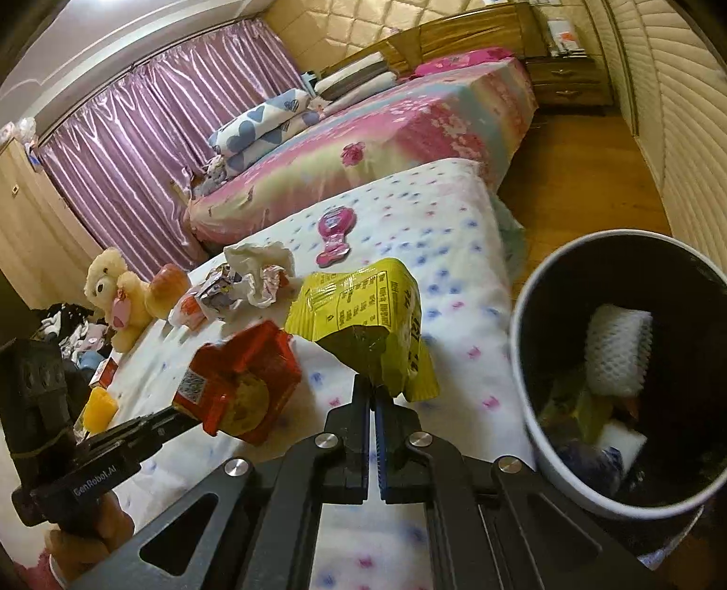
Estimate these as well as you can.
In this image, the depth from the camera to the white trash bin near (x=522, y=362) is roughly 14 cm.
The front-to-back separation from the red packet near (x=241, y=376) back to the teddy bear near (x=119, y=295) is 29 cm.
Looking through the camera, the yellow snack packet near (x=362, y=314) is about 9 cm away.
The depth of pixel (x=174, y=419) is 14 cm.
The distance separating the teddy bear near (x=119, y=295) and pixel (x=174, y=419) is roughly 50 cm.
